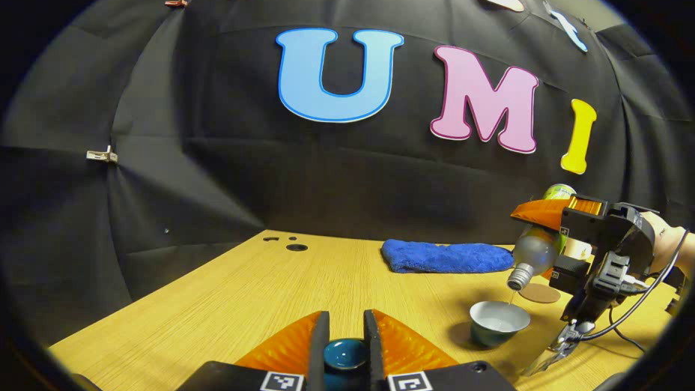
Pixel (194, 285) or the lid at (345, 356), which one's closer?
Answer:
lid at (345, 356)
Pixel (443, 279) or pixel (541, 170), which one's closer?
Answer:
pixel (443, 279)
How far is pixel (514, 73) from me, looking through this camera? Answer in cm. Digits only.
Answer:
51.6
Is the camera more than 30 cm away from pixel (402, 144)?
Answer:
yes
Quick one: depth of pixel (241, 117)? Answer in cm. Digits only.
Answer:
58.4
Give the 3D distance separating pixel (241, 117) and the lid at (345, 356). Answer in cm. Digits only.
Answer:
66.5
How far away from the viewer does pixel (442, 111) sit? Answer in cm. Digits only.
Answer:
57.5
